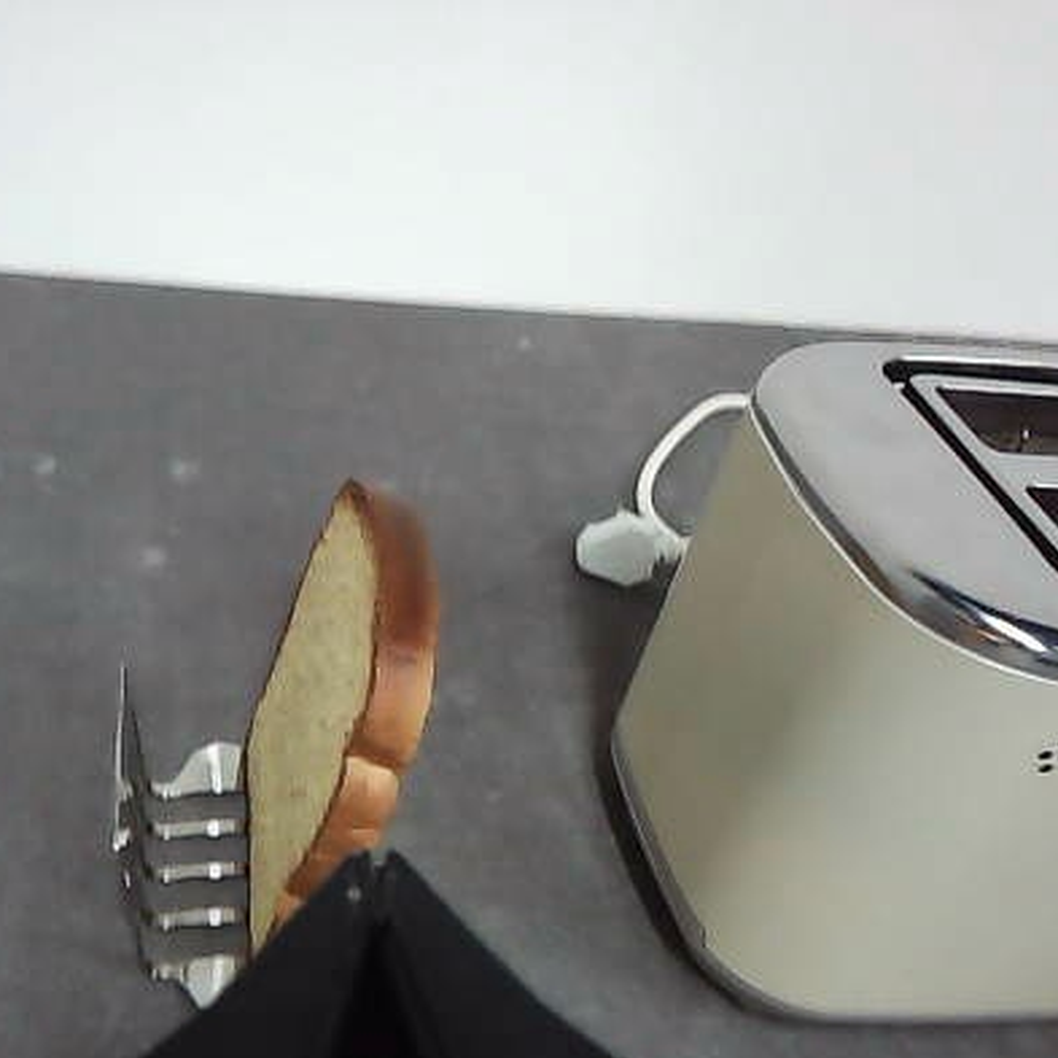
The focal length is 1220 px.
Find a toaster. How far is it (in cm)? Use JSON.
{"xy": [865, 784], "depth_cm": 33.3}
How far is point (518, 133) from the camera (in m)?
0.701
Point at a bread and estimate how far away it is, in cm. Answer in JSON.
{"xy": [337, 703], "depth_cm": 34.3}
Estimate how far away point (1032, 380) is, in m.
0.391
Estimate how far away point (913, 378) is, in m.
0.377
